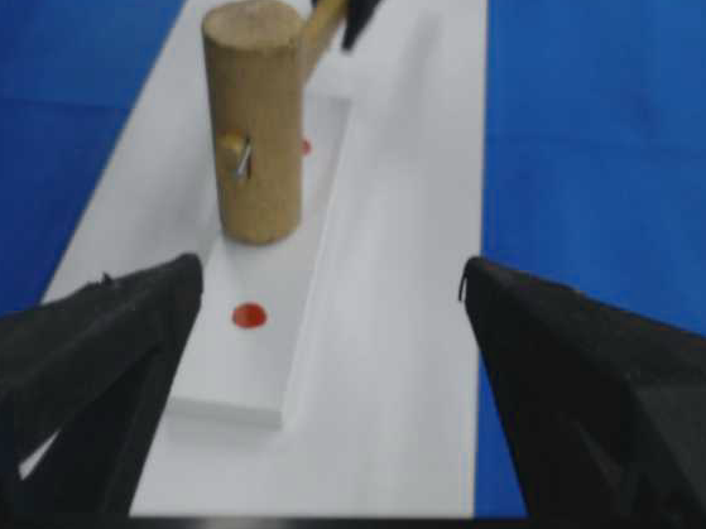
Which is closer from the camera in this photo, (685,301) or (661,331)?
(661,331)

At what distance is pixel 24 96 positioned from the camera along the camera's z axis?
519 millimetres

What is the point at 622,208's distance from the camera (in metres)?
0.463

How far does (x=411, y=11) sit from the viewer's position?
58.4 centimetres

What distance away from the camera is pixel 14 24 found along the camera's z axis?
1.874ft

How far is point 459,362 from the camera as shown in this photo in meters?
0.389

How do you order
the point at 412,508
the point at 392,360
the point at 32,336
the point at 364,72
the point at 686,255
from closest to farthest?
the point at 32,336, the point at 412,508, the point at 392,360, the point at 686,255, the point at 364,72

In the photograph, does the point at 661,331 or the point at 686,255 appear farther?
the point at 686,255

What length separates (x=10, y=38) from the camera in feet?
1.839

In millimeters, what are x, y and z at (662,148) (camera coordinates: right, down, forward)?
(189, -71, 497)

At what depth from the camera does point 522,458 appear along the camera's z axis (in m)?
0.133

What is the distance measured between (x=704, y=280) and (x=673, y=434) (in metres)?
0.372

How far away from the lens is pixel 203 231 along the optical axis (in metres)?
0.441

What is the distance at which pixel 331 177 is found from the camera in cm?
43.9

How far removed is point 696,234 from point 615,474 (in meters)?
0.362

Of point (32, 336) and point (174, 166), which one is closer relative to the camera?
point (32, 336)

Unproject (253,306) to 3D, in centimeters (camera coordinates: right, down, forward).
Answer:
(-4.7, 2.0, 38.1)

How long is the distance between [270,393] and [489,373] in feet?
0.698

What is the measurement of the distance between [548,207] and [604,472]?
0.349 meters

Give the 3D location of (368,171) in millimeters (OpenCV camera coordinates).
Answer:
(9, -55, 475)

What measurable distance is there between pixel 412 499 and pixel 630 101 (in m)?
0.316

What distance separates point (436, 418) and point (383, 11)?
0.333 m

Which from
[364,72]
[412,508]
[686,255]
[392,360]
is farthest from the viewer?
[364,72]
